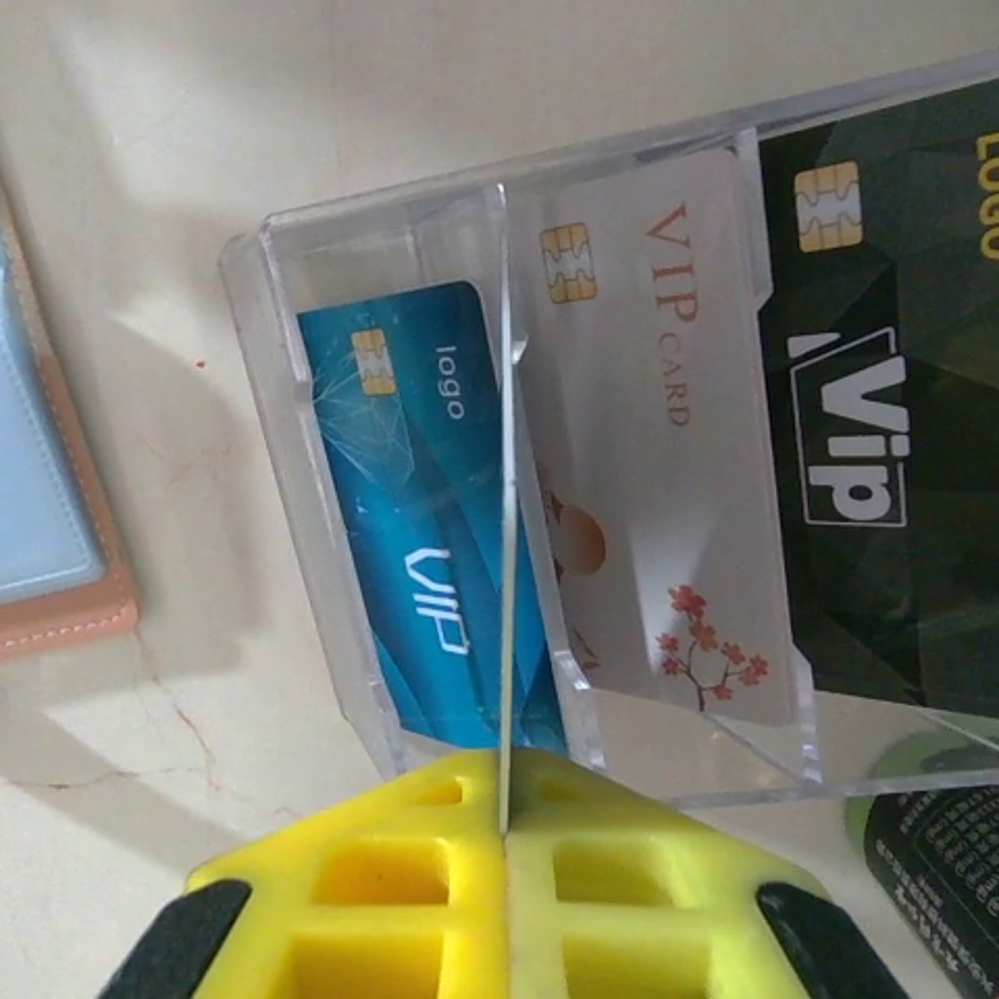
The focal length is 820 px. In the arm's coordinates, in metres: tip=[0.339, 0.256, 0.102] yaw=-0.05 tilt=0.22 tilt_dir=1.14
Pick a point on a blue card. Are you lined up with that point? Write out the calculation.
Blue card: at (423, 562)
Spot straight below the gripper: (479, 632)
Offset right in the image ≈ -0.008 m
Offset up in the image ≈ 0.010 m
Image right, in the arm's axes = (cos(yaw), sin(yaw)) = (cos(-0.05), sin(-0.05)) = (0.999, -0.050)
Image up, in the arm's axes = (-sin(yaw), cos(yaw)) = (0.050, 0.999)
Move = offset right · image right + offset up · image up = -0.008 · (0.999, -0.050) + 0.010 · (0.050, 0.999) = (-0.007, 0.010) m
Goal = tip + move = (0.339, 0.256) + (-0.007, 0.010) = (0.332, 0.266) m
Distance to move = √((-0.007)² + 0.010²) = 0.012 m
Lined up (within 0.02 m)? 0.012 < 0.02, so yes
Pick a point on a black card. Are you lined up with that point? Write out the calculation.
Black card: at (923, 417)
Spot straight below the gripper: (479, 632)
Offset right in the image ≈ 0.060 m
Offset up in the image ≈ 0.038 m
Image right, in the arm's axes = (cos(yaw), sin(yaw)) = (cos(-0.05), sin(-0.05)) = (0.999, -0.050)
Image up, in the arm's axes = (-sin(yaw), cos(yaw)) = (0.050, 0.999)
Move = offset right · image right + offset up · image up = 0.060 · (0.999, -0.050) + 0.038 · (0.050, 0.999) = (0.062, 0.035) m
Goal = tip + move = (0.339, 0.256) + (0.062, 0.035) = (0.401, 0.291) m
Distance to move = √(0.062² + 0.035²) = 0.071 m
Lined up (within 0.02 m)? 0.071 ≥ 0.02, so no
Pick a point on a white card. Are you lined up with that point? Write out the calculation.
White card: at (652, 417)
Spot straight below the gripper: (479, 632)
Offset right in the image ≈ 0.026 m
Offset up in the image ≈ 0.036 m
Image right, in the arm's axes = (cos(yaw), sin(yaw)) = (cos(-0.05), sin(-0.05)) = (0.999, -0.050)
Image up, in the arm's axes = (-sin(yaw), cos(yaw)) = (0.050, 0.999)
Move = offset right · image right + offset up · image up = 0.026 · (0.999, -0.050) + 0.036 · (0.050, 0.999) = (0.028, 0.035) m
Goal = tip + move = (0.339, 0.256) + (0.028, 0.035) = (0.367, 0.291) m
Distance to move = √(0.028² + 0.035²) = 0.045 m
Lined up (within 0.02 m)? 0.045 ≥ 0.02, so no
